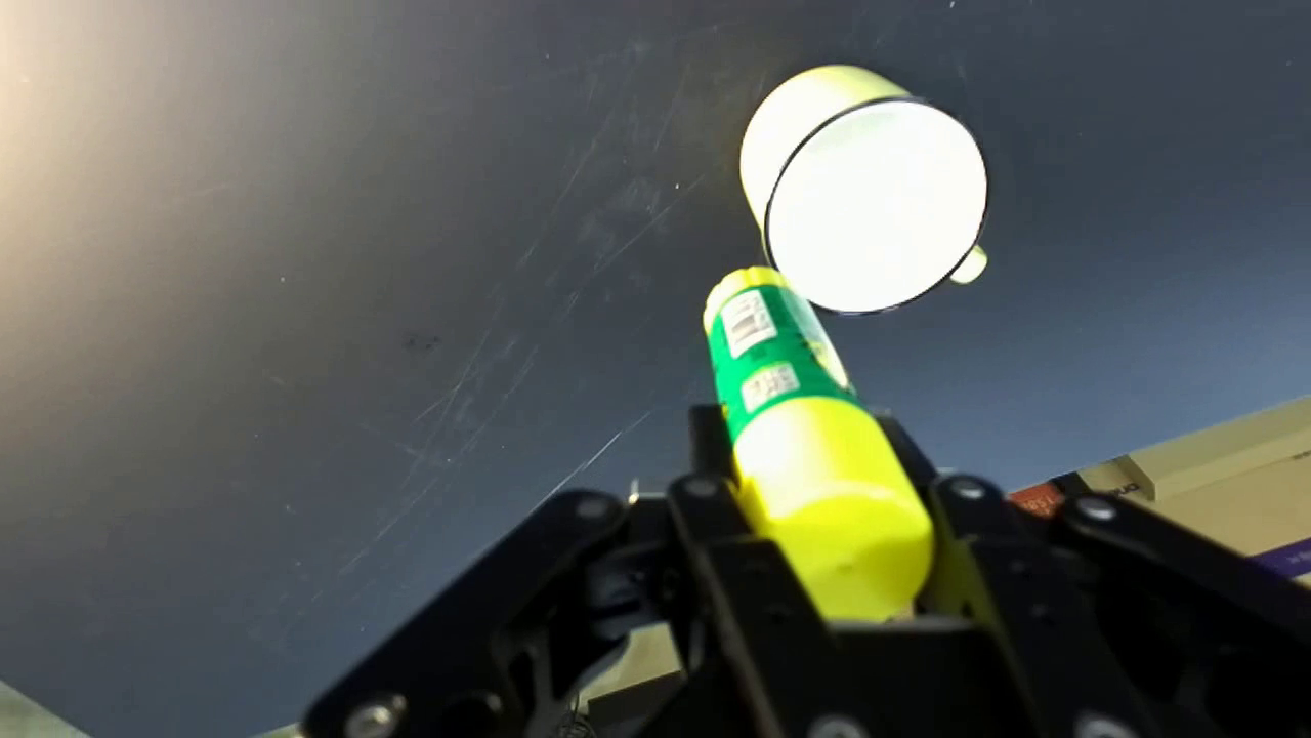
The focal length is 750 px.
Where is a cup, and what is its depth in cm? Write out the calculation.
Location: (862, 162)
Endpoints: (757, 220), (977, 146)
Span in the image = √((977 - 757)² + (220 - 146)²) = 232 px
Real span ≈ 9.1 cm
Distance = focal length · real span / span in the image = 750 · 9.1 / 232 = 29.4 cm
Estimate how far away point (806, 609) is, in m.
0.091
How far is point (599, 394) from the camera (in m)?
0.460
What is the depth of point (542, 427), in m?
0.470
